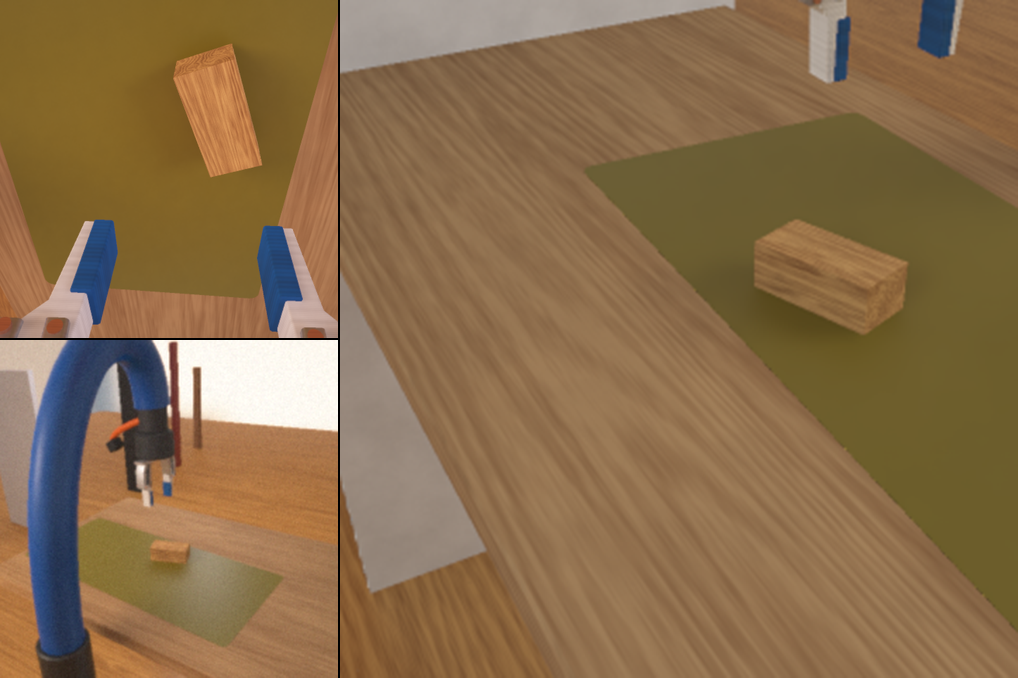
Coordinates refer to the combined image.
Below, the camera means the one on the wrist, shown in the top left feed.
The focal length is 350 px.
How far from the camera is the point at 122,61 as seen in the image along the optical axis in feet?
0.845

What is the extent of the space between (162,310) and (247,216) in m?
0.195

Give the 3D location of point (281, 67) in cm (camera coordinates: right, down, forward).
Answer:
(8.1, -7.3, 24.8)

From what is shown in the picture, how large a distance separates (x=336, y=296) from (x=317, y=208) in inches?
5.78

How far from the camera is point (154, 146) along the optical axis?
30.0 centimetres

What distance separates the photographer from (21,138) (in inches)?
12.12

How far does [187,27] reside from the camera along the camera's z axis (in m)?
0.239

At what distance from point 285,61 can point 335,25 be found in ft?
0.125

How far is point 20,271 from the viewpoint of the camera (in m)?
0.425

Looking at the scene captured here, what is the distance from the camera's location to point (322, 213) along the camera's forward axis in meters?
0.328

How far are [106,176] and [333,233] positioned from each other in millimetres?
230

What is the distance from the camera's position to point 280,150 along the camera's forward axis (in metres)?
0.290

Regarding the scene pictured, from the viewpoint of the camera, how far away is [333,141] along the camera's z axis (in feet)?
0.920

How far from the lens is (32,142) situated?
309mm

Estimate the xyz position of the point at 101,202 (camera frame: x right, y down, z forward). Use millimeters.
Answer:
(-65, 32, 344)

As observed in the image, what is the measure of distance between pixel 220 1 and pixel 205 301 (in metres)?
0.340

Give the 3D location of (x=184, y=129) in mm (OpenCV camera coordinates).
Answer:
(12, -32, 287)
